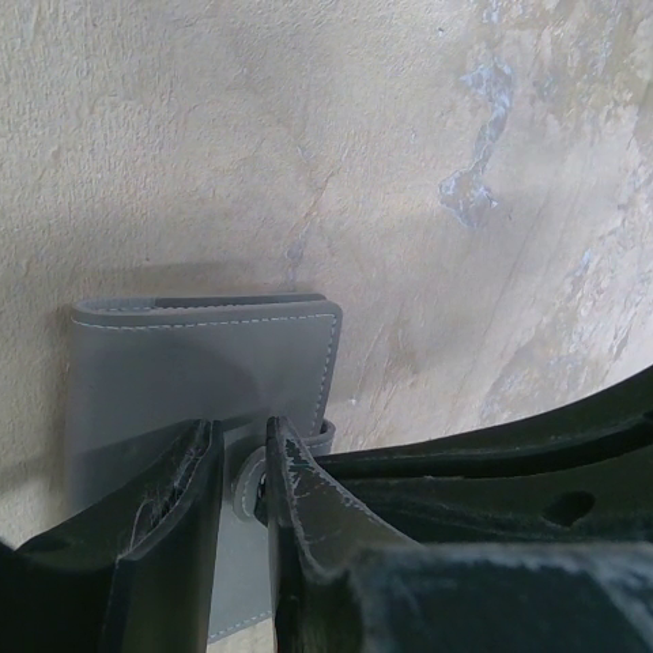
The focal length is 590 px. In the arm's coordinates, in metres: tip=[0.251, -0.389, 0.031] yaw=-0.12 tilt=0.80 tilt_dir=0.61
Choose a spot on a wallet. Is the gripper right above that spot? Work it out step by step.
Wallet: pixel (181, 359)
Where the gripper would land: (225, 419)
Gap right in the image ~ -0.011 m
Gap up in the image ~ 0.019 m
Image right, in the arm's axes = (cos(yaw), sin(yaw)) = (cos(-0.12), sin(-0.12)) = (0.993, -0.120)
Image up, in the arm's axes = (-sin(yaw), cos(yaw)) = (0.120, 0.993)
Move = gap right * image right + gap up * image up = -0.011 * (0.993, -0.120) + 0.019 * (0.120, 0.993) = (-0.009, 0.020) m
Goal = tip + move = (0.251, -0.389) + (-0.009, 0.020) = (0.242, -0.369) m
Length of the move = sqrt((-0.009)**2 + 0.020**2) = 0.022 m
Lined up (within 0.02 m)? 0.022 >= 0.02, so no
